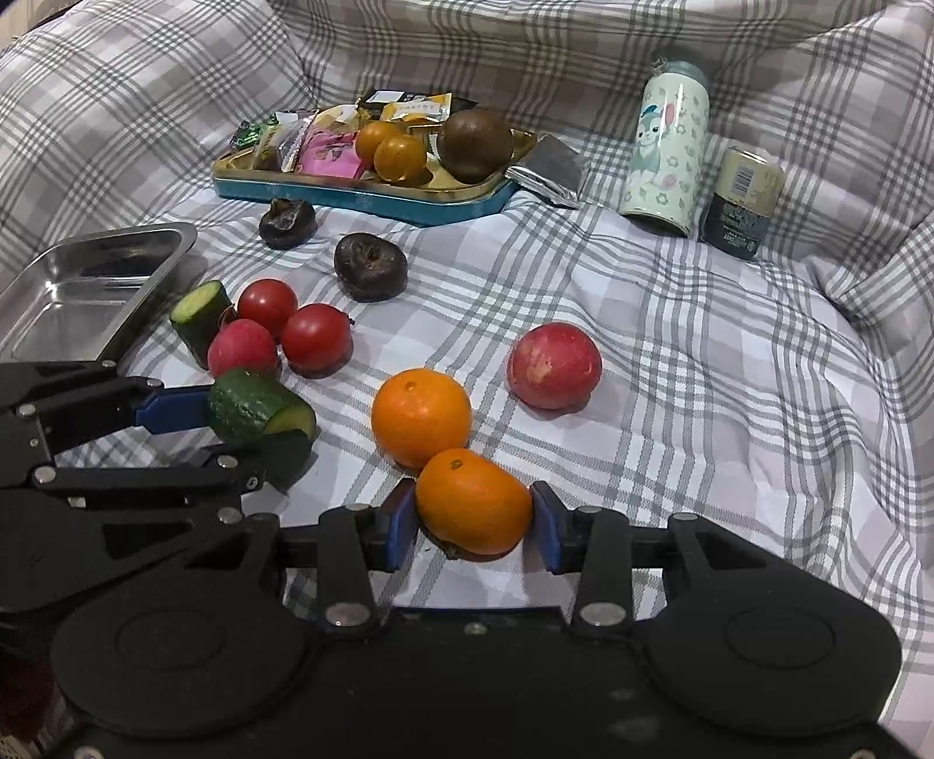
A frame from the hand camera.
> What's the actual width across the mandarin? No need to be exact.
4 centimeters.
